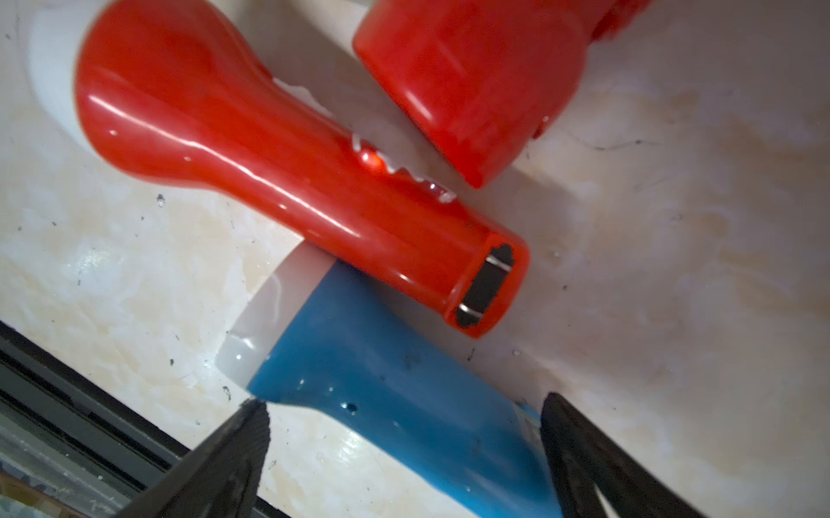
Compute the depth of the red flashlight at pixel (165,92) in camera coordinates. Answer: approximately 0.061 m
